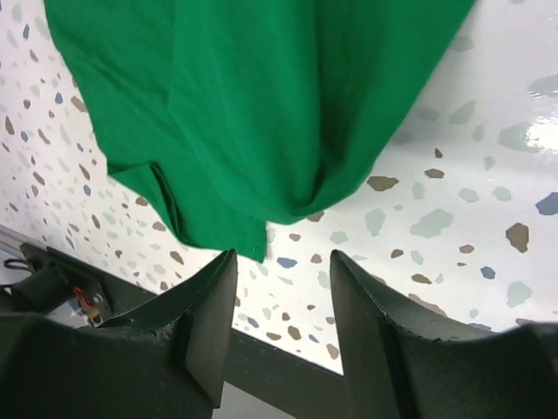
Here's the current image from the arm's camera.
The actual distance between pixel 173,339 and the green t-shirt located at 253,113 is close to 12.5cm.
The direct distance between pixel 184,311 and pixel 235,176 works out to 12.3cm.
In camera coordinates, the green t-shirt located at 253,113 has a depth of 16.6cm.
